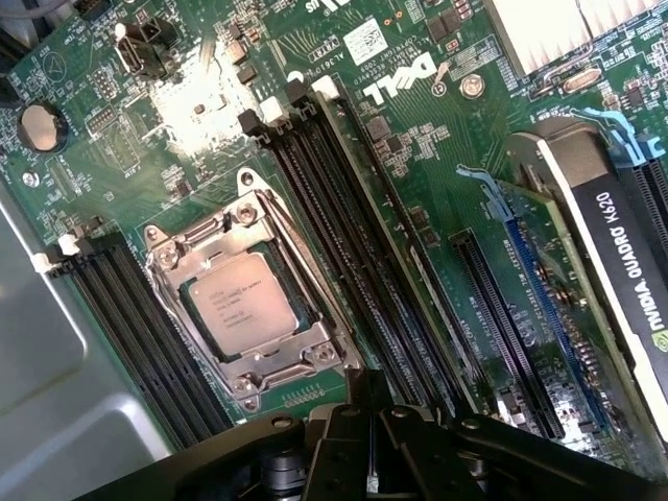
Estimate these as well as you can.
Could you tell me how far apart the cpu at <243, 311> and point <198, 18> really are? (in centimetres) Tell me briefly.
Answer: 12.2 cm or so.
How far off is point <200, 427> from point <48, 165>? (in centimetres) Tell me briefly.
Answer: About 15.1 cm, straight-line.
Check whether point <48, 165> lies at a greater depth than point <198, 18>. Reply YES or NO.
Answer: YES
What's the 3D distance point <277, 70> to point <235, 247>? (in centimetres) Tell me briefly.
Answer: Best guess: 7.3 cm.
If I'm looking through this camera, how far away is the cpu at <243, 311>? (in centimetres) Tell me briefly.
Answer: That's 18.1 cm.
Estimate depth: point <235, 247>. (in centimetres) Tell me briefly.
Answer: About 17.5 cm from the camera.
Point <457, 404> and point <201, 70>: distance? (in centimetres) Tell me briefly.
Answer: Just about 17.5 cm.
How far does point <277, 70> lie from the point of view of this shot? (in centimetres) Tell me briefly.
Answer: I'd say 16.0 cm.
